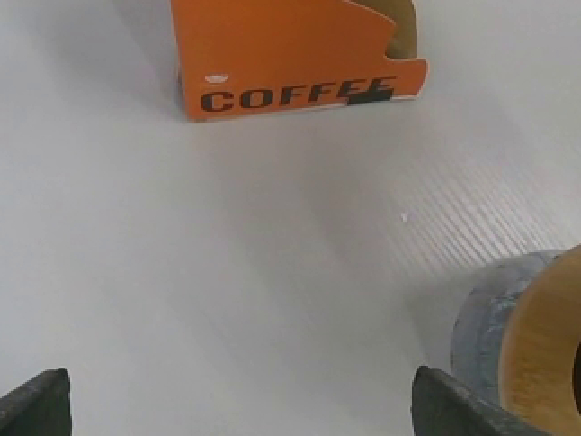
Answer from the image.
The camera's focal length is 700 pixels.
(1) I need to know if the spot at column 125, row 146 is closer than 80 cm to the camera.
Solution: Yes.
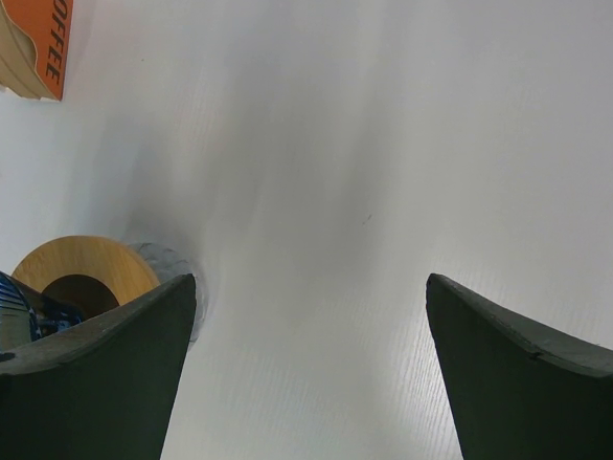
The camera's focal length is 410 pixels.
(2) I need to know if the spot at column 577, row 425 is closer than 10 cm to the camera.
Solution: Yes.
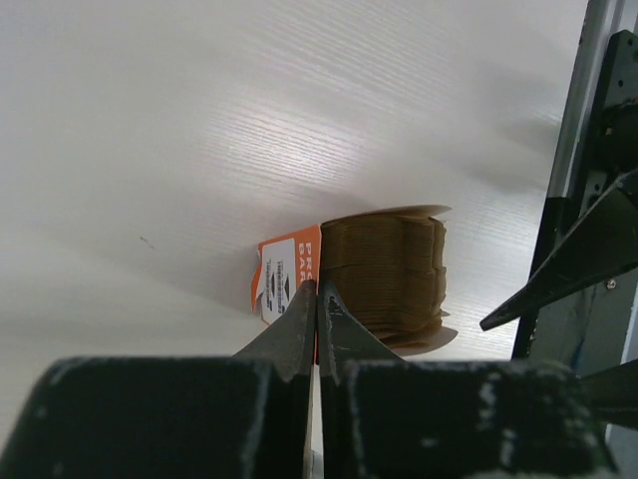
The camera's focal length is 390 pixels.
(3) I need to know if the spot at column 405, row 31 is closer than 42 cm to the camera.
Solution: Yes.
